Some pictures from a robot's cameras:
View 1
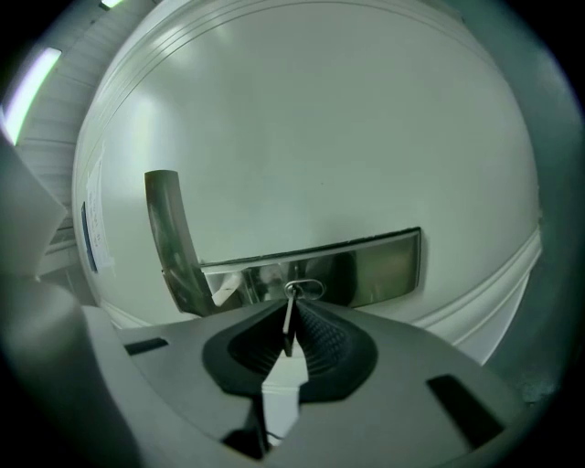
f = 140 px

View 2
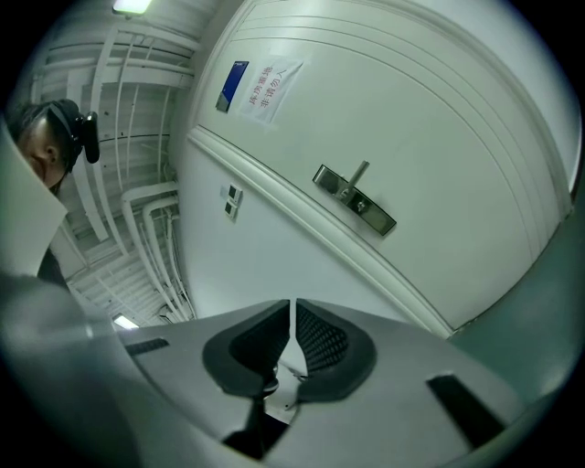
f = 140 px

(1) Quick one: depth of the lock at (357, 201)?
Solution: about 44.2 centimeters
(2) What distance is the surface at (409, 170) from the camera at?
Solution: about 33.5 centimeters
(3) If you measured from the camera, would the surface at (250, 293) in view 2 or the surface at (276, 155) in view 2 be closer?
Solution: the surface at (276, 155) in view 2
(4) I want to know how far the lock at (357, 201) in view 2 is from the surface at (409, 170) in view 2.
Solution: about 20.0 centimeters
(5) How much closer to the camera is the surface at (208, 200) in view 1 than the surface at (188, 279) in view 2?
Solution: 158.5 centimeters
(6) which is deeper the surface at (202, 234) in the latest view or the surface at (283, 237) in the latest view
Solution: the surface at (202, 234) in the latest view
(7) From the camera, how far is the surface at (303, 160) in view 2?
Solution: about 48.2 centimeters
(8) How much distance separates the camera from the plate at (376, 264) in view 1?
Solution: about 11.8 centimeters
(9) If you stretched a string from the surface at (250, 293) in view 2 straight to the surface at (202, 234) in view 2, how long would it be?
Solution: about 62.1 centimeters
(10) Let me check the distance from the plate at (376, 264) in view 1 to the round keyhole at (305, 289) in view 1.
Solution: about 7.1 centimeters
